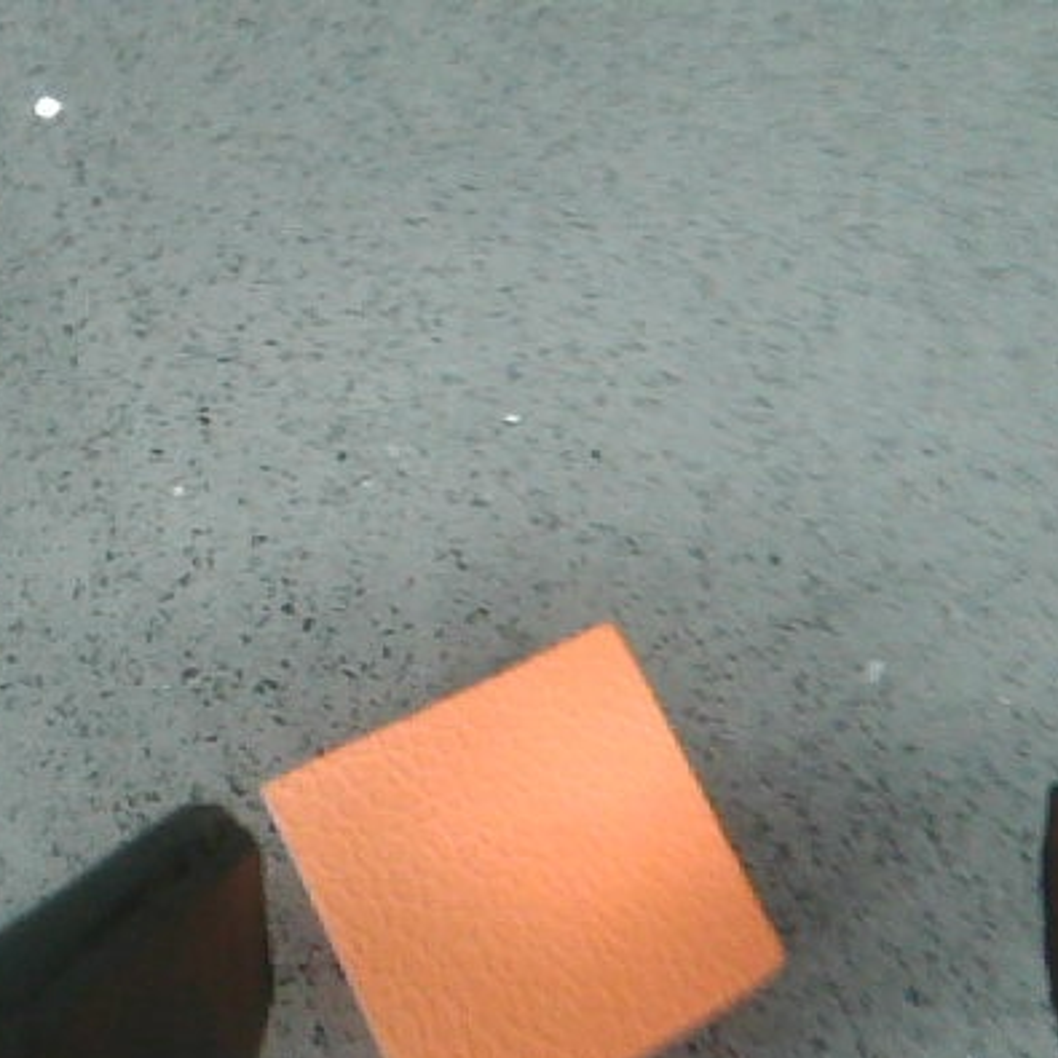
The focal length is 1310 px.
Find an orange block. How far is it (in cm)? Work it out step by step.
Location: (534, 898)
Edge pixels: (351, 983), (708, 805)
Size in pixels = √((708 − 351)² + (983 − 805)²) = 399 px
True size ≈ 5.8 cm
Depth = focal length × true size ÷ size in pixels = 1310 × 5.8 ÷ 399 = 19.0 cm
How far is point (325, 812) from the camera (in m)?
0.19
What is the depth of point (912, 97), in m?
0.35
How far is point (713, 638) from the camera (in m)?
0.28
